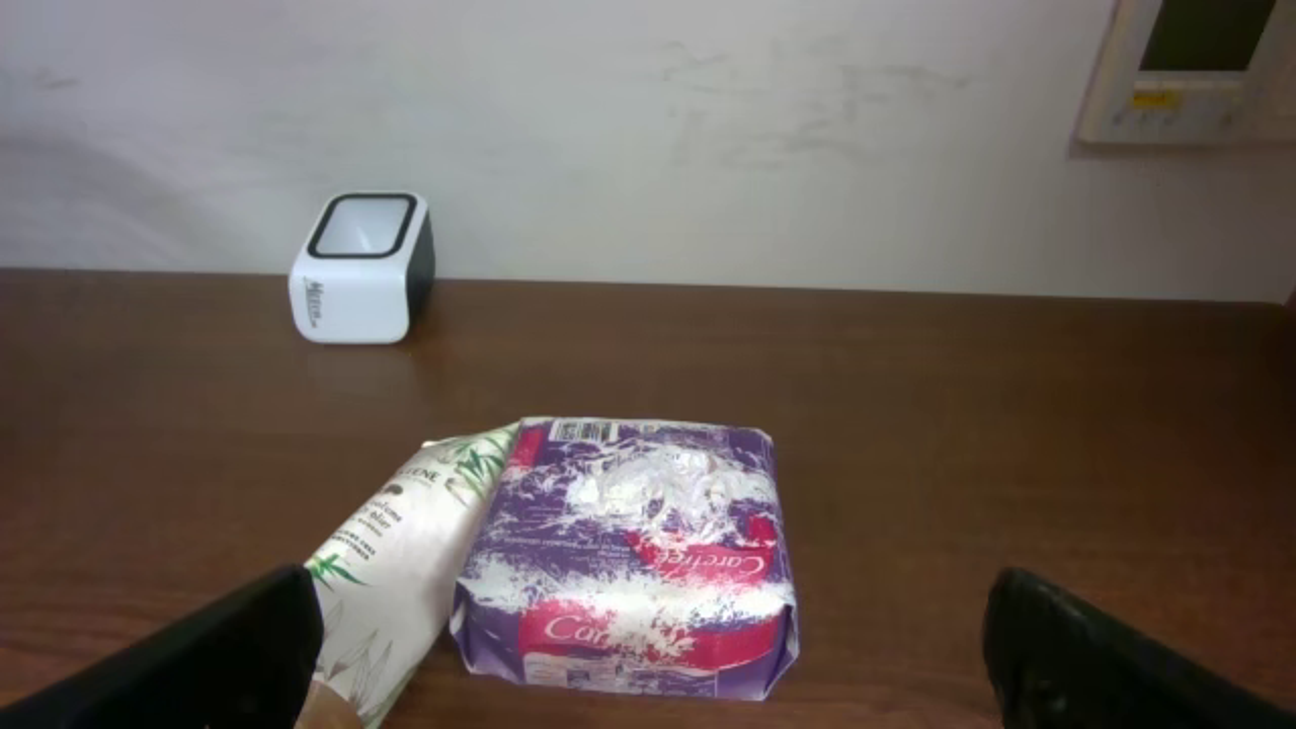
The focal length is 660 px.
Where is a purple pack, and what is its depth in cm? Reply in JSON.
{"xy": [622, 590], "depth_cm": 24.1}
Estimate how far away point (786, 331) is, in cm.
55.3
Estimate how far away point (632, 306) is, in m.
0.590
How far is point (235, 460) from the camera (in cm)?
39.2
